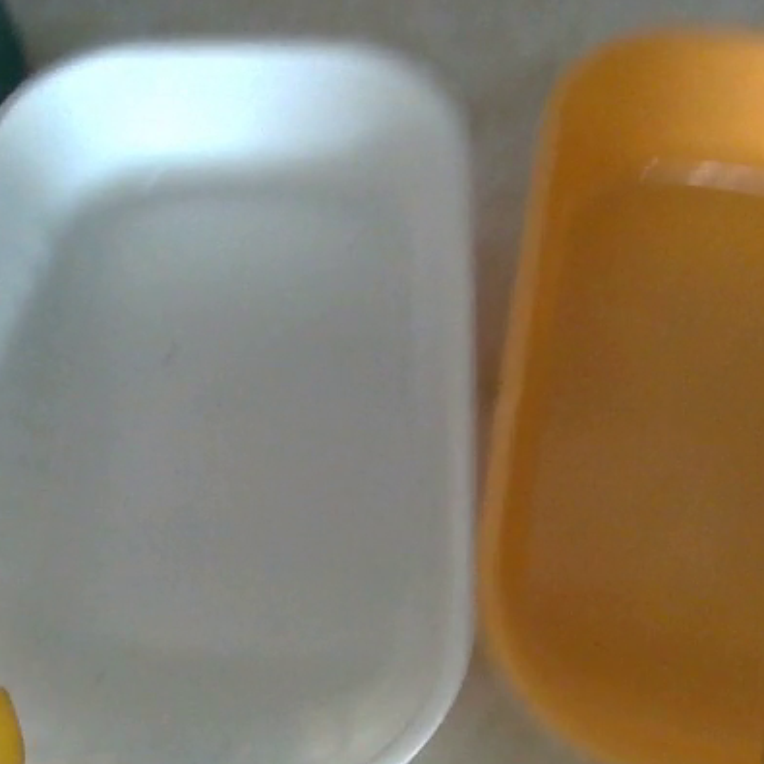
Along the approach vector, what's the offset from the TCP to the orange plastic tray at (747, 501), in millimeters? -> 159 millimetres.
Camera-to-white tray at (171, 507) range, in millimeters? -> 271 millimetres.
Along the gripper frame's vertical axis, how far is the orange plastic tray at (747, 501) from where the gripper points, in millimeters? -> 63 millimetres down.
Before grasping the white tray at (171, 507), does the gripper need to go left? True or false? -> True.
